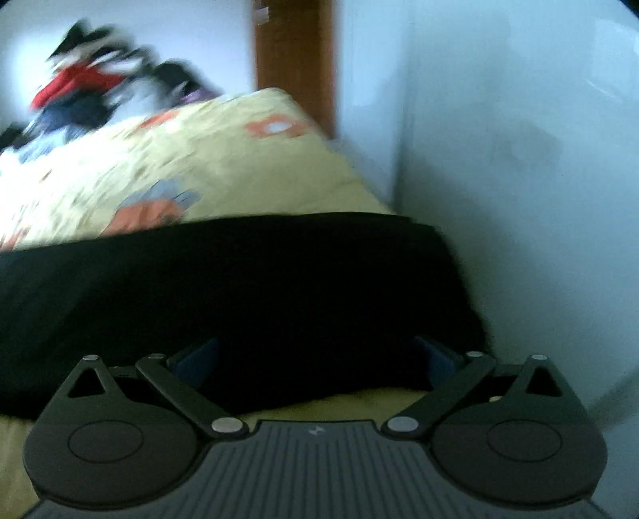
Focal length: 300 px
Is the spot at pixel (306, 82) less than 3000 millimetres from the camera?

Yes

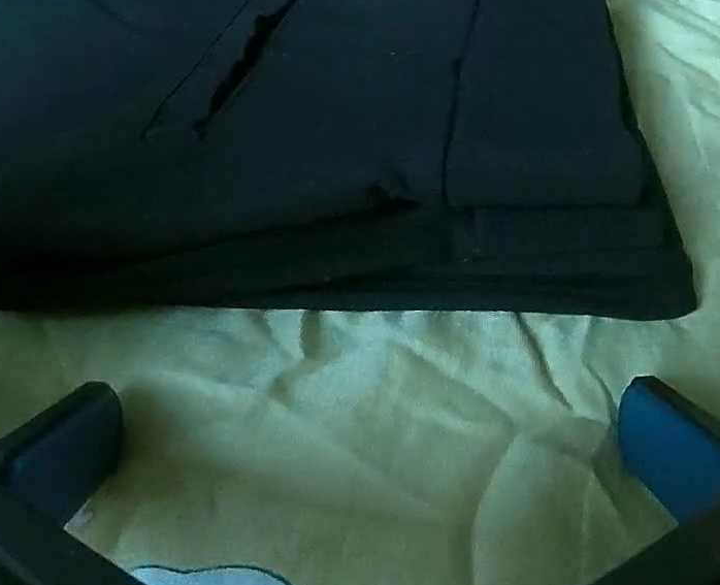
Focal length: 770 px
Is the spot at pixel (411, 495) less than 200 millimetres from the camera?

Yes

